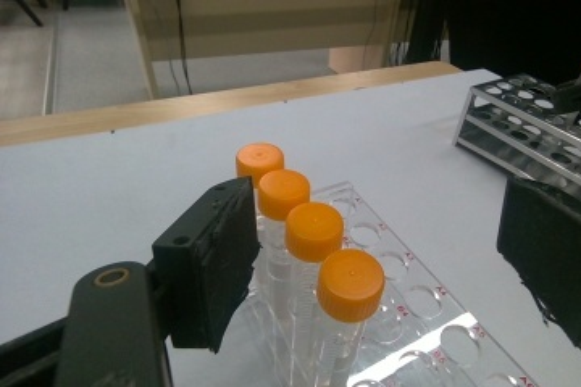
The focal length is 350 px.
Width-wise, the orange screw cap at pixel [315, 223] comes in at 2 centimetres.
The camera is separated from the orange screw cap at pixel [315, 223] by 12 centimetres.
